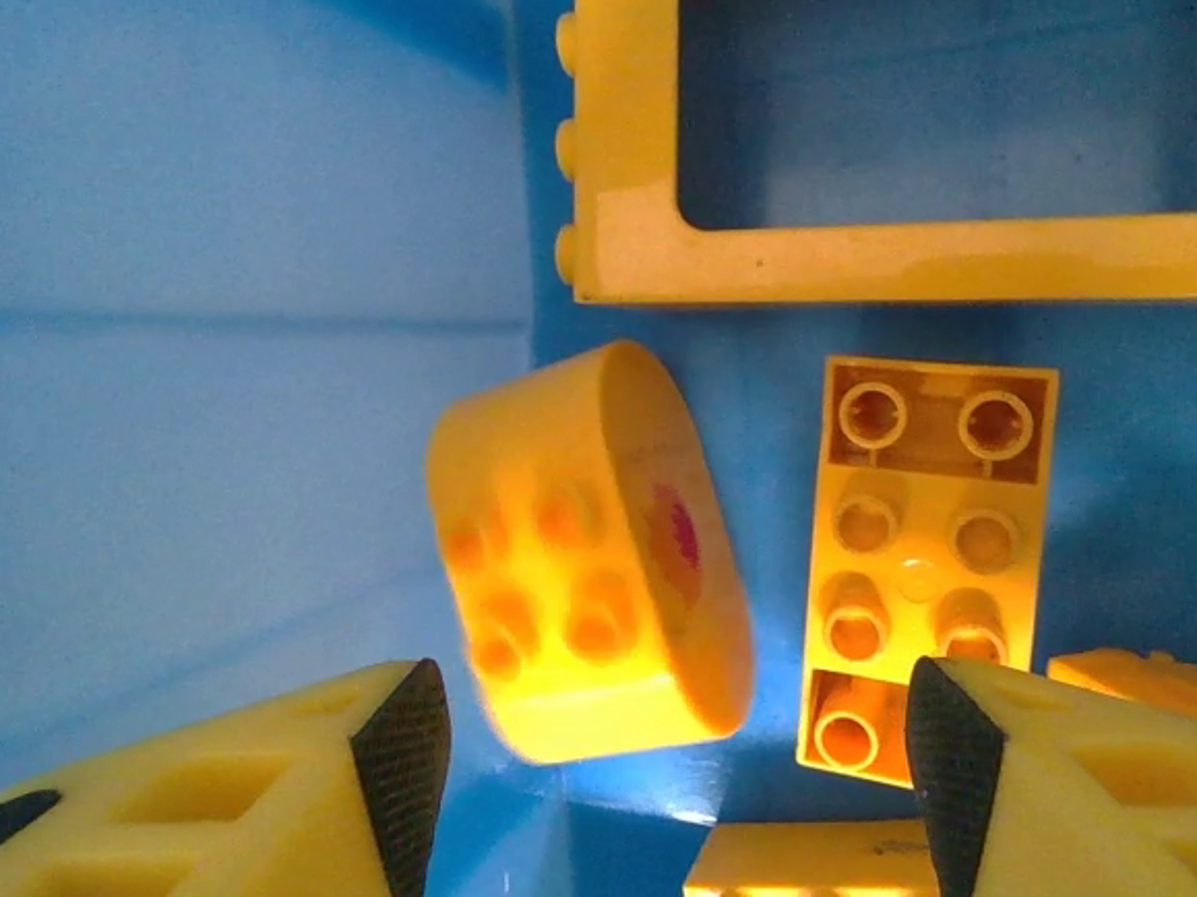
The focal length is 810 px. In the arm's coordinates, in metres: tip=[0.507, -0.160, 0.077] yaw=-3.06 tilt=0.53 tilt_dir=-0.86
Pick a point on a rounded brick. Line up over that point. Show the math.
Rounded brick: at (592, 559)
Going straight down, the gripper lands at: (728, 633)
Gap right in the picture ≈ -0.015 m
Gap up in the picture ≈ 0.013 m
Picture right, in the arm's axes = (cos(yaw), sin(yaw)) = (cos(-3.06), sin(-3.06)) = (-0.997, -0.082)
Picture up, in the arm's axes = (-sin(yaw), cos(yaw)) = (0.082, -0.997)
Move = gap right * picture right + gap up * picture up = -0.015 * (-0.997, -0.082) + 0.013 * (0.082, -0.997) = (0.016, -0.012) m
Target = tip + move = (0.507, -0.160) + (0.016, -0.012) = (0.523, -0.172) m
Length of the move = sqrt(0.016^2 + (-0.012)^2) = 0.02000 m
Lined up before the move (within 0.02 m)? 0.02000 >= 0.02, so no
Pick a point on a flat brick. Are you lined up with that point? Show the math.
Flat brick: at (921, 565)
Going straight down, the gripper lands at: (728, 633)
Gap right in the picture ≈ 0.027 m
Gap up in the picture ≈ 0.011 m
Picture right, in the arm's axes = (cos(yaw), sin(yaw)) = (cos(-3.06), sin(-3.06)) = (-0.997, -0.082)
Picture up, in the arm's axes = (-sin(yaw), cos(yaw)) = (0.082, -0.997)
Move = gap right * picture right + gap up * picture up = 0.027 * (-0.997, -0.082) + 0.011 * (0.082, -0.997) = (-0.026, -0.013) m
Target = tip + move = (0.507, -0.160) + (-0.026, -0.013) = (0.481, -0.173) m
Length of the move = sqrt((-0.026)^2 + (-0.013)^2) = 0.029 m
Lined up (within 0.02 m)? 0.029 >= 0.02, so no
